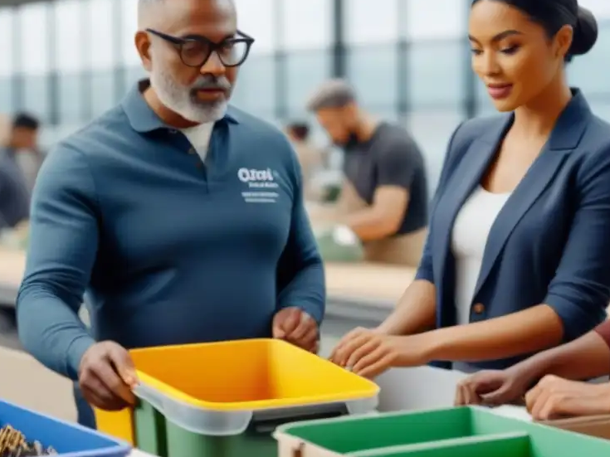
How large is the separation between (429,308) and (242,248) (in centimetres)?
35

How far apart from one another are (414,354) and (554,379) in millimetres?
392

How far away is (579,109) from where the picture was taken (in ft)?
6.13

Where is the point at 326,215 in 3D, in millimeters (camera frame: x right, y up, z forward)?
(103, 64, 5410)

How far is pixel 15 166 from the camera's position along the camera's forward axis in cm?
667

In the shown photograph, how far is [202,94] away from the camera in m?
1.93

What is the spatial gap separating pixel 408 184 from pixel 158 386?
3.11m

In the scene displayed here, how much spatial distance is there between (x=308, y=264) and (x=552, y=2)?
66 centimetres

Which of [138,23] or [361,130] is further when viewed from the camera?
[361,130]

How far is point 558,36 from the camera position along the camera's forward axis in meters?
1.81

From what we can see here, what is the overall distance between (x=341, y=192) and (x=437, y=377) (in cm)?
369

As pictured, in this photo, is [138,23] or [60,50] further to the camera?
[60,50]

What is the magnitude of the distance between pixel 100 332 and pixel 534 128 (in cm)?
83

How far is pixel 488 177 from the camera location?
1969 mm

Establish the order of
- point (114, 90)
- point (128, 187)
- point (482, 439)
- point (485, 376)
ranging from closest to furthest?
1. point (482, 439)
2. point (485, 376)
3. point (128, 187)
4. point (114, 90)

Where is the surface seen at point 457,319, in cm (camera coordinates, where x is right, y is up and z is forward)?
(27, -16, 198)

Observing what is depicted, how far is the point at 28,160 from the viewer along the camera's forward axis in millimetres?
7972

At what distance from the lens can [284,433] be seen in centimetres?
112

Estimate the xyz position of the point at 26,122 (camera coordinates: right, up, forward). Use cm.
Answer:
(-175, 67, 718)

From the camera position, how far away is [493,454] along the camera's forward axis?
1.16m

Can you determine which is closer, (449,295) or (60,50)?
(449,295)

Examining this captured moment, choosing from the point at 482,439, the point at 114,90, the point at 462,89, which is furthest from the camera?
the point at 114,90

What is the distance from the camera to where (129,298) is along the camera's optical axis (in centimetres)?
194
